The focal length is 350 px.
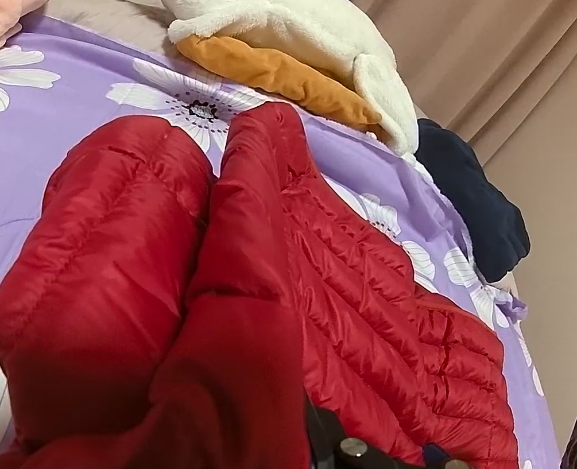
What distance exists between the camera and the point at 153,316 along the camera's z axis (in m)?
0.073

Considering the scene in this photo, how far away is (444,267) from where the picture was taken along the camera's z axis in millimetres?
587

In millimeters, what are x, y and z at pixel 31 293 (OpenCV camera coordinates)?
(-54, 11, 60)

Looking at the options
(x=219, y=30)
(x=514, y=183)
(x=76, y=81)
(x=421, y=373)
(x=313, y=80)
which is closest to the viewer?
(x=421, y=373)

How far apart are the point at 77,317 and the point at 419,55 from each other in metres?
1.441

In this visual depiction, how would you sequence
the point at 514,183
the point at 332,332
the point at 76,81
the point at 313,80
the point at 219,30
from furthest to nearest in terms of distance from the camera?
the point at 514,183
the point at 313,80
the point at 219,30
the point at 76,81
the point at 332,332

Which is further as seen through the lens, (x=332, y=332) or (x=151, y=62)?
(x=151, y=62)

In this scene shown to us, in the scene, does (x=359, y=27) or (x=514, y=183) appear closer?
(x=359, y=27)

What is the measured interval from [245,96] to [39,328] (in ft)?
1.467

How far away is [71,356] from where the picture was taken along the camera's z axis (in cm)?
5.7

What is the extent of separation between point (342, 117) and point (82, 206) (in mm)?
473

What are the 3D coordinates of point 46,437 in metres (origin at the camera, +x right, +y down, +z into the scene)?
(-0.051, 0.042, 0.053)

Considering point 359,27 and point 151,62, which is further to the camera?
point 359,27

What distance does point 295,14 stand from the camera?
43.8 centimetres

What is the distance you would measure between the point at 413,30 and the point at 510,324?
3.469ft

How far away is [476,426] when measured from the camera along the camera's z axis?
0.786 ft

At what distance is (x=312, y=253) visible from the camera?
21.6cm

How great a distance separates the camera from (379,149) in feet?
1.729

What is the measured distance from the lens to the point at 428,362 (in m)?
0.245

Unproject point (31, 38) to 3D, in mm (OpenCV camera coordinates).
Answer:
(-343, -308, 351)

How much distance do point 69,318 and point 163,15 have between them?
22.52 inches

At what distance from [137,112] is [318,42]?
0.279 metres

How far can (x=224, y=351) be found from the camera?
65 millimetres
